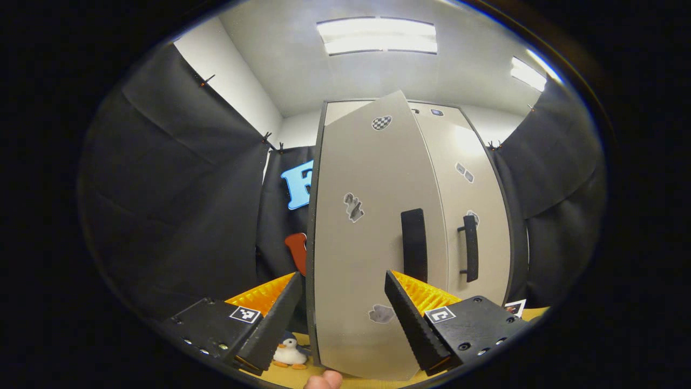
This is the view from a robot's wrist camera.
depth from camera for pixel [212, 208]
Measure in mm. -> approx. 629 millimeters
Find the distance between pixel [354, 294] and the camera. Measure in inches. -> approx. 11.2 inches
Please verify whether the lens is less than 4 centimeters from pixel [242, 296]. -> no
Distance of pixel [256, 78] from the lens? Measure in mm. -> approx. 1156 millimeters
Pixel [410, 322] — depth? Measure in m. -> approx. 0.072 meters
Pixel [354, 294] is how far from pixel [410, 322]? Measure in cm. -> approx. 24.7 centimeters
